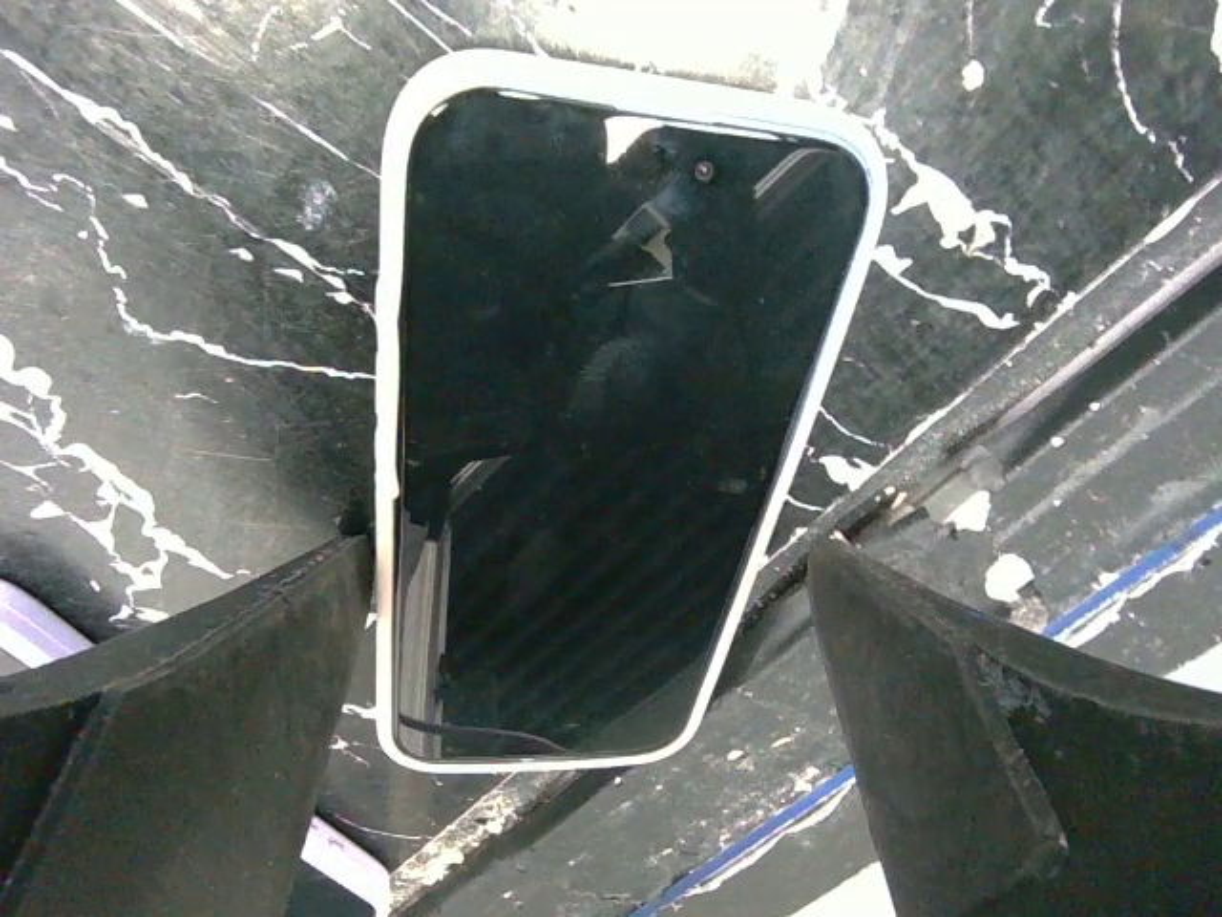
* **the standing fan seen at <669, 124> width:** not found
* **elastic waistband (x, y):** not found
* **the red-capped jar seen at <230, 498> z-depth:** not found
